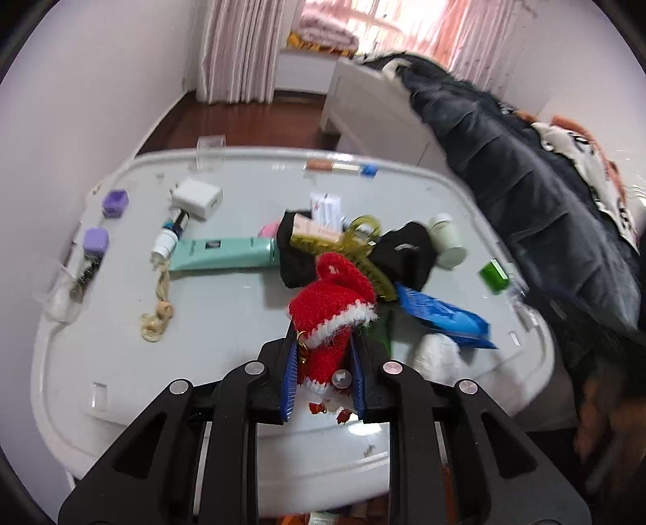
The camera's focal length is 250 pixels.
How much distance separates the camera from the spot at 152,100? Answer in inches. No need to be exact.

31 inches

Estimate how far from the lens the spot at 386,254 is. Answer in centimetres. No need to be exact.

23 centimetres

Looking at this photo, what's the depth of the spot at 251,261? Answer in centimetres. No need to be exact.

23 centimetres

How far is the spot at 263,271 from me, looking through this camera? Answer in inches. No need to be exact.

9 inches

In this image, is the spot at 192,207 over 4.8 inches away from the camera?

yes

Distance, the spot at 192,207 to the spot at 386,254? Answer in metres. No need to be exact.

0.22 metres

